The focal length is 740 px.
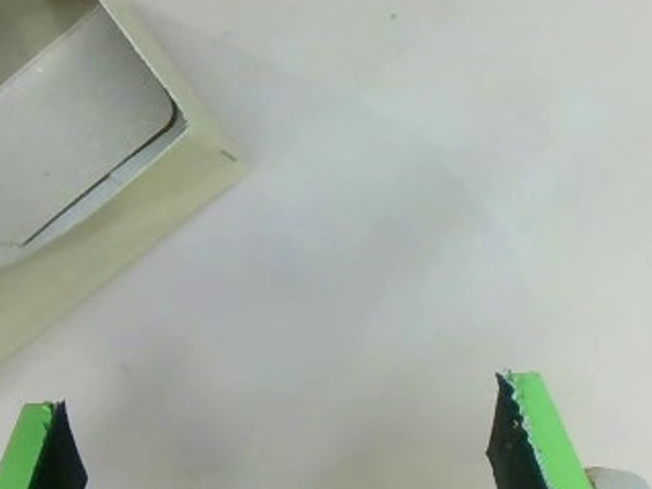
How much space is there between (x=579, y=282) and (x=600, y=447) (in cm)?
5.6

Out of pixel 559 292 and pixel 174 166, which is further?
pixel 559 292

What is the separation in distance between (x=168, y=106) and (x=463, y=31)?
0.338 ft

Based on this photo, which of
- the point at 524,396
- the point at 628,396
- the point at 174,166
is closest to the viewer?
the point at 524,396

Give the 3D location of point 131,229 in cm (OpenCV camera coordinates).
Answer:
(-5.6, -0.4, 20.9)

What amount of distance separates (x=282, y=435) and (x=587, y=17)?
0.575 ft

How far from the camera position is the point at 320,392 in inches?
9.40

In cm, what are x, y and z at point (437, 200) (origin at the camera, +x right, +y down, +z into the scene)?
(3.6, -1.4, 23.8)

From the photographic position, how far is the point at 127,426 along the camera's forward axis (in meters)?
0.242

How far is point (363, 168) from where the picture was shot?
240mm

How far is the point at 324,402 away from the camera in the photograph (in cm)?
23.9

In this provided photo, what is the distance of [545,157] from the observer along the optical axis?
236mm

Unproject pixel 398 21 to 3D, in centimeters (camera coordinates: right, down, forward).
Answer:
(2.5, -7.5, 24.0)

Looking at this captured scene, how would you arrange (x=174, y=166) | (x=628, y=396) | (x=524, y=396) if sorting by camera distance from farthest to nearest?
(x=628, y=396) → (x=174, y=166) → (x=524, y=396)

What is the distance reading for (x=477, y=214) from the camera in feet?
0.778

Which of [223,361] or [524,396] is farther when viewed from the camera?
[223,361]

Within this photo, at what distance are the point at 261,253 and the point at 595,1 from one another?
0.474ft

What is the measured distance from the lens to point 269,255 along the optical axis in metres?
0.241

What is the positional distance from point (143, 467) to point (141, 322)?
51 millimetres

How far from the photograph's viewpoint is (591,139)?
23.5cm

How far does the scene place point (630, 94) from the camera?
235 mm

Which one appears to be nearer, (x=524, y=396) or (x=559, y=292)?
(x=524, y=396)

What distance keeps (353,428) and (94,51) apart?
6.19 inches
